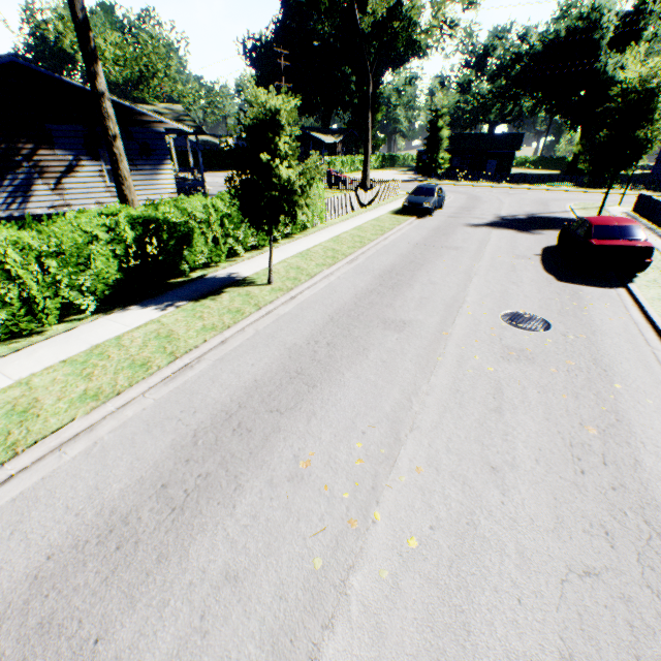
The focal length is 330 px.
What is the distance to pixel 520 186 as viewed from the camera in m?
36.7

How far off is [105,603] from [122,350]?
4746 mm

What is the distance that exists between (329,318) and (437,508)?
5.18 metres

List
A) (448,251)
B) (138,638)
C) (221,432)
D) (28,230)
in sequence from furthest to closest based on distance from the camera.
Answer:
(448,251) → (28,230) → (221,432) → (138,638)

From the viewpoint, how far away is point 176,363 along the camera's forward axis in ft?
21.0

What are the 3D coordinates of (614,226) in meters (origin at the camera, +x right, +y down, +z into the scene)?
(9.49, -3.47, 11.06)

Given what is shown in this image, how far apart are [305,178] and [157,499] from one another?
8134 millimetres

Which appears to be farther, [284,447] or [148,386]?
[148,386]

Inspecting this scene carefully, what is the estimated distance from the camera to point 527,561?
3.49 m

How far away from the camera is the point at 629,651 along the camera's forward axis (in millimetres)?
2875

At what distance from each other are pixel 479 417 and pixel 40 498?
6137 millimetres

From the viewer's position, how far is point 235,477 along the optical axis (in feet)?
14.2

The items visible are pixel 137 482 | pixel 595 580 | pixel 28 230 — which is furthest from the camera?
pixel 28 230

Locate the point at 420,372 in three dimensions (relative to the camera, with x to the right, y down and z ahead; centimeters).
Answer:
(175, 81, 639)

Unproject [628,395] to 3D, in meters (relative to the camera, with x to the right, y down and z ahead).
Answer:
(5.31, 1.15, 5.89)

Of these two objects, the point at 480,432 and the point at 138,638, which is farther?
the point at 480,432

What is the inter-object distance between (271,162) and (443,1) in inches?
875

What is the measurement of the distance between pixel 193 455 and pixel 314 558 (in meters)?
2.19

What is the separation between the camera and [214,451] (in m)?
4.70

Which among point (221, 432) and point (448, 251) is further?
point (448, 251)

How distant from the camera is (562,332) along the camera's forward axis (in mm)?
7867

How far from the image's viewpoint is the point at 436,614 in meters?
3.09

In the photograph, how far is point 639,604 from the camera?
10.4 feet
